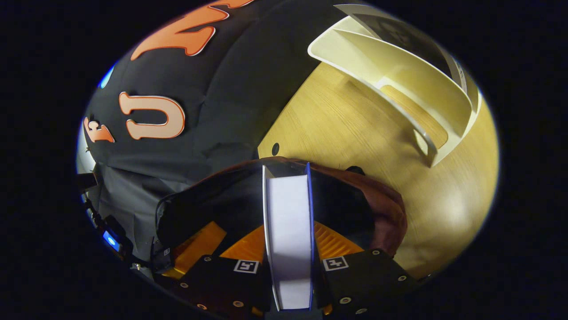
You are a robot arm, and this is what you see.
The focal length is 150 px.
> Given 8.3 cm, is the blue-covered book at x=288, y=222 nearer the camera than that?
no
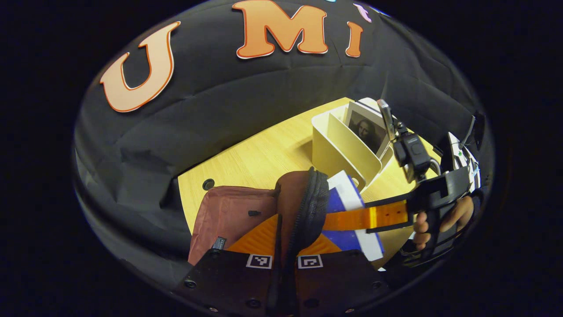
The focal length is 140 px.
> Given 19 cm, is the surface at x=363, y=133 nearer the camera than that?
no
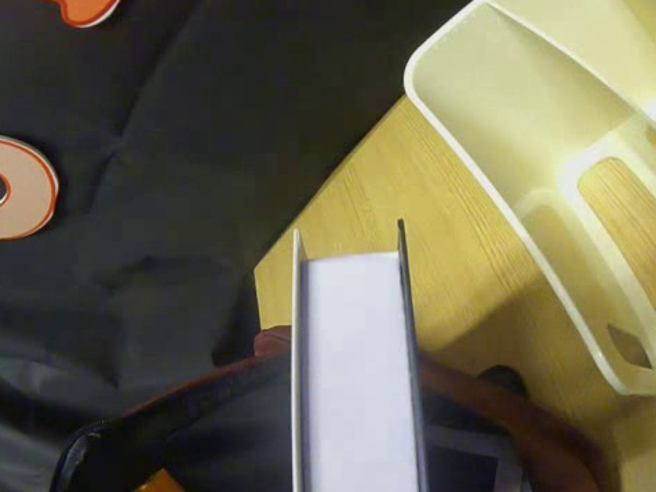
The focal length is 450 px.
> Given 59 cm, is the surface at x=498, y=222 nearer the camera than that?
yes
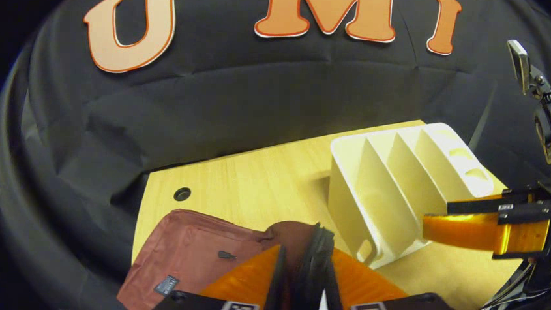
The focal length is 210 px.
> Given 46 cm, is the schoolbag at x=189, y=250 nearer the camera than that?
yes
